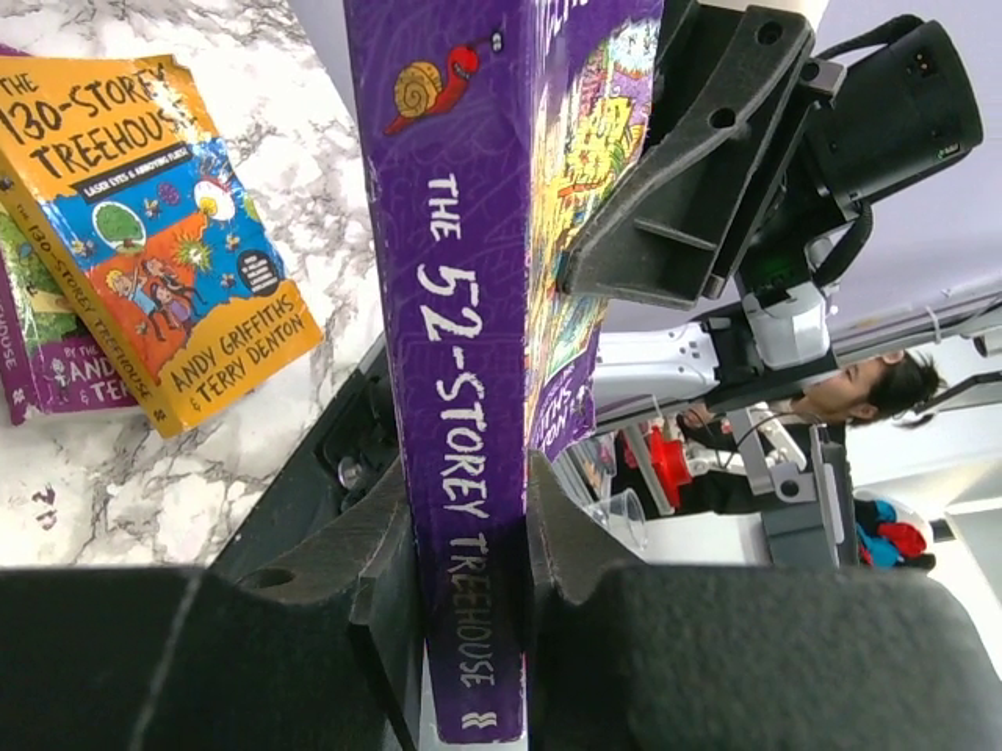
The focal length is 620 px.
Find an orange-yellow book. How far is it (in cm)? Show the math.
Pixel: (119, 186)
Edges: (56, 60), (229, 404)
Apparent size = √((229 - 56)² + (404 - 60)²) = 385 px
Actual size ≈ 19.7 cm
Depth = focal length × actual size / apparent size = 620 × 19.7 / 385 = 31.7 cm
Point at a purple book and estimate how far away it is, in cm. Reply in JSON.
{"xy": [503, 108], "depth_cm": 7.1}
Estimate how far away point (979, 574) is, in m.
2.543
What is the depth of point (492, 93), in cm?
7.0
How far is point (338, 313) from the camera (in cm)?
55.6
